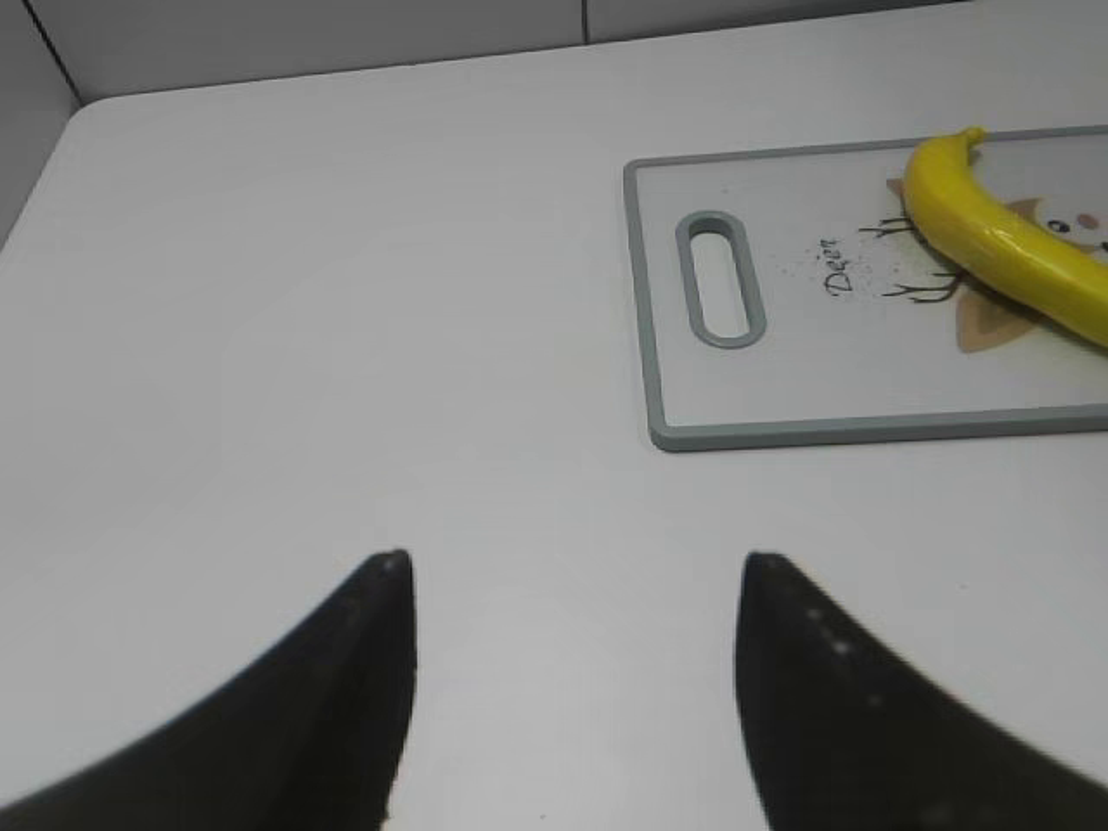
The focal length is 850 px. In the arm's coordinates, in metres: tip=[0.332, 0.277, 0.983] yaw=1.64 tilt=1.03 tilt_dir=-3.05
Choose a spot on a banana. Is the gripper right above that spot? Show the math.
Banana: at (963, 224)
Spot straight below the gripper: below the picture
Offset right in the picture ~ 0.202 m
Offset up in the picture ~ 0.304 m
Picture right, in the arm's axes = (cos(yaw), sin(yaw)) = (cos(1.64), sin(1.64)) = (-0.069, 0.998)
Picture up, in the arm's axes = (-sin(yaw), cos(yaw)) = (-0.998, -0.069)
Move = offset right * picture right + offset up * picture up = 0.202 * (-0.069, 0.998) + 0.304 * (-0.998, -0.069) = (-0.317, 0.181) m
New position = tip + move = (0.332, 0.277) + (-0.317, 0.181) = (0.015, 0.458) m
Distance to move = sqrt((-0.317)**2 + 0.181**2) = 0.365 m
Lined up (within 0.02 m)? 0.365 >= 0.02, so no
